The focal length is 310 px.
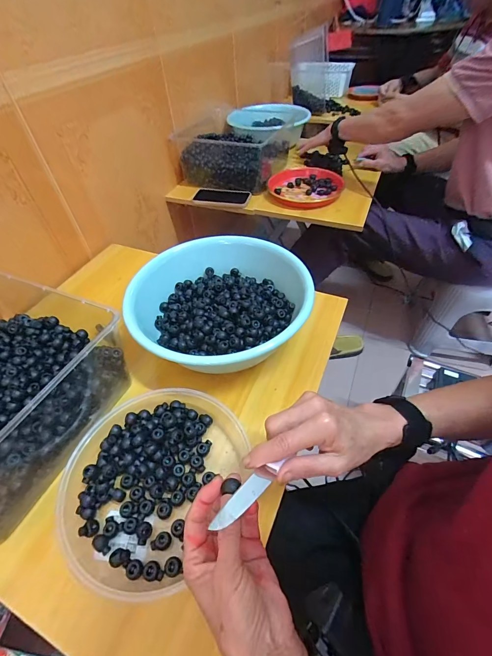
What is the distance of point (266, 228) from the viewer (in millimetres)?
1054

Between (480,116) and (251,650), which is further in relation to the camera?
(480,116)

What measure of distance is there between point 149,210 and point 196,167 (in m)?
0.188

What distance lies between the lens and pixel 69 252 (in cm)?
69.8

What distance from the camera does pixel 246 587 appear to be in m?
0.226

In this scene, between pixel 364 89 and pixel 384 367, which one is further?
pixel 364 89

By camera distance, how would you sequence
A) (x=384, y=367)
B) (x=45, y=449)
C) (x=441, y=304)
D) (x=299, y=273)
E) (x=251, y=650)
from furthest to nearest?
(x=384, y=367), (x=441, y=304), (x=299, y=273), (x=45, y=449), (x=251, y=650)

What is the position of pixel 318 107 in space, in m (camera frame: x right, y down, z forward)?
(0.317, -0.957, 1.356)

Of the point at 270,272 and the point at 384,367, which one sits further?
the point at 384,367

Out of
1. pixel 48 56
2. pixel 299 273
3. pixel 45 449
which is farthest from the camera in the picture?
pixel 48 56

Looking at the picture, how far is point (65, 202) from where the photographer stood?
0.664 meters

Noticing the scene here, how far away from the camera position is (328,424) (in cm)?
27.0

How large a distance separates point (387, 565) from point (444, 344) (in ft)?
2.934

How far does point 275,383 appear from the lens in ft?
1.610

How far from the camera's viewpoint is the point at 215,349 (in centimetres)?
49.4

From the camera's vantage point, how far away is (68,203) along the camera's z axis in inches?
26.44

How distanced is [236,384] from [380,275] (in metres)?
1.193

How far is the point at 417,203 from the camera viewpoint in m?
1.034

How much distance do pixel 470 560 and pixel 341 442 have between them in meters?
0.120

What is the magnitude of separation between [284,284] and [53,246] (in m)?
0.495

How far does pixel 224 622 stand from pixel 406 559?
0.206m

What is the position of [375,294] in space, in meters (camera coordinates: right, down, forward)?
(0.532, -0.138, 1.283)

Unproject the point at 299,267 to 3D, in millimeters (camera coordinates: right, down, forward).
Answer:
(94, -106, 550)
